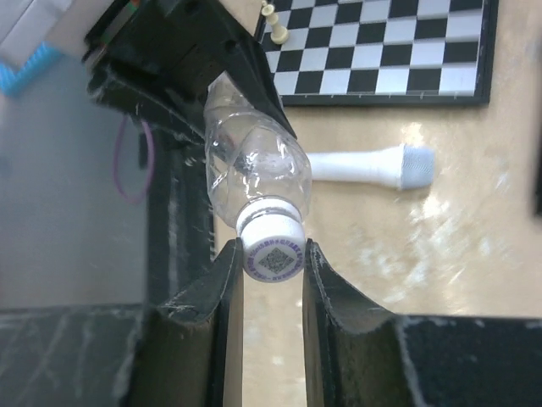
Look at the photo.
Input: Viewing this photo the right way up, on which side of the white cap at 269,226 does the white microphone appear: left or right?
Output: right
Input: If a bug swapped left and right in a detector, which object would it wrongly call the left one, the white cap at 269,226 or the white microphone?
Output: the white microphone
